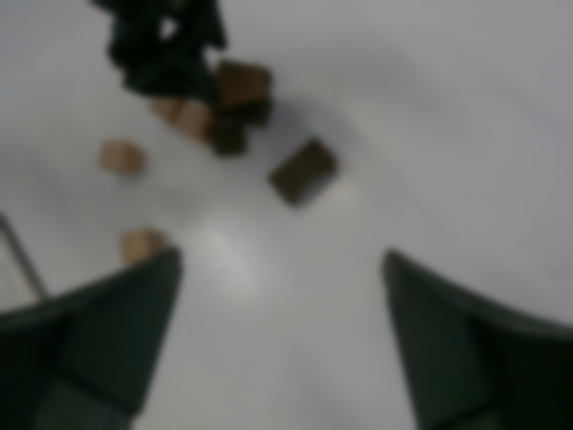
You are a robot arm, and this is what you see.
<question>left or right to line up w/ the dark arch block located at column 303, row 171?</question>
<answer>Right</answer>
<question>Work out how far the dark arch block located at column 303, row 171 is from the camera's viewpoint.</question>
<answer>32.0 centimetres</answer>
